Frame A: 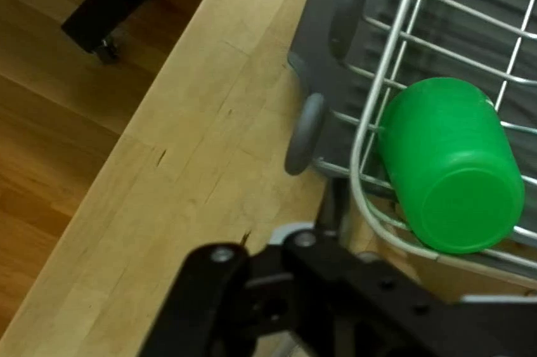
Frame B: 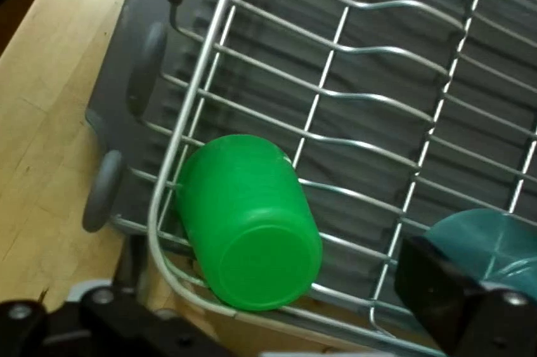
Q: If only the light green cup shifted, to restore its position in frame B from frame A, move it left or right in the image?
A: left
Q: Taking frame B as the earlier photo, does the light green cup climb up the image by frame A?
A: yes
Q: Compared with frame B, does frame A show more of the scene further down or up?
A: down
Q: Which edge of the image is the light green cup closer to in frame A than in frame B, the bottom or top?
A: top
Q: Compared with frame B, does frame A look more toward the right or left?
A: left
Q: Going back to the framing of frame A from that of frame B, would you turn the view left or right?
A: left
